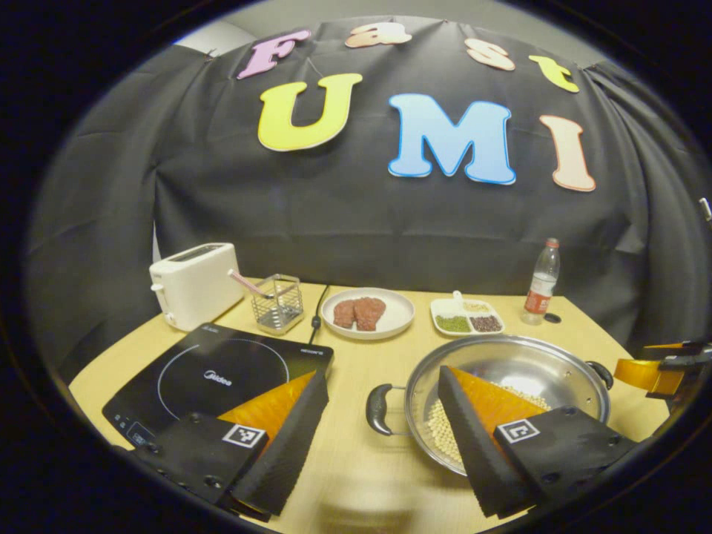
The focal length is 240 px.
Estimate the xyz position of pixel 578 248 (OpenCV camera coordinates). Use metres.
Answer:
(0.718, -0.073, 0.516)

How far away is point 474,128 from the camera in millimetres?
507

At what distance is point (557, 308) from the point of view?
514 mm

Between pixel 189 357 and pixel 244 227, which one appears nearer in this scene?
pixel 189 357

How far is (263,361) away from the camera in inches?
12.35

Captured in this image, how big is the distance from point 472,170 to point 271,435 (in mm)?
710

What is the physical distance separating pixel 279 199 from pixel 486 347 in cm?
68.6

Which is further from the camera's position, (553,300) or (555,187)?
(553,300)

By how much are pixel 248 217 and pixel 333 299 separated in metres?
0.427

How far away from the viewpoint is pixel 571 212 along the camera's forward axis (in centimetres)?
49.2

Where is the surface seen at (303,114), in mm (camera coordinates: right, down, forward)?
(-176, -541, 588)

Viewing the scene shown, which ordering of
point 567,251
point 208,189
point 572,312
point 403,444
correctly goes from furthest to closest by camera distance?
1. point 208,189
2. point 567,251
3. point 572,312
4. point 403,444

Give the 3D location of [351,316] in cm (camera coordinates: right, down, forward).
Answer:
(-1.0, 12.7, 52.7)

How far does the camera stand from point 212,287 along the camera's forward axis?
1.635 ft

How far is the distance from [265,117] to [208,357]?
789 millimetres

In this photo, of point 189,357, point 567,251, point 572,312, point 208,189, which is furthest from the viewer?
point 208,189

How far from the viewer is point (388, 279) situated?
2.257 ft

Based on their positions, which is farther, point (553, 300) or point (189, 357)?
point (553, 300)

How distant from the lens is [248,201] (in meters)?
0.695

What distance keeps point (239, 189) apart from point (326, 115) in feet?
1.274

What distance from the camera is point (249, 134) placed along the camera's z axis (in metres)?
0.627

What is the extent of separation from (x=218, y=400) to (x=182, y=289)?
0.301 meters

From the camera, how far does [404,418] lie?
0.260 m
